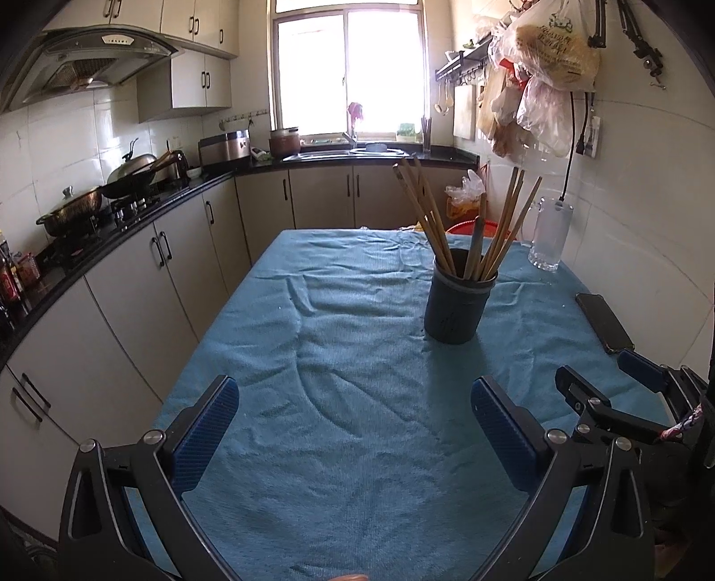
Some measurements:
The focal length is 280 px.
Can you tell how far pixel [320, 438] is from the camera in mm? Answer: 238 millimetres.
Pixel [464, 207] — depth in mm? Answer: 1234 millimetres.
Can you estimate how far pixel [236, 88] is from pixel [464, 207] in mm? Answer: 1881 millimetres.
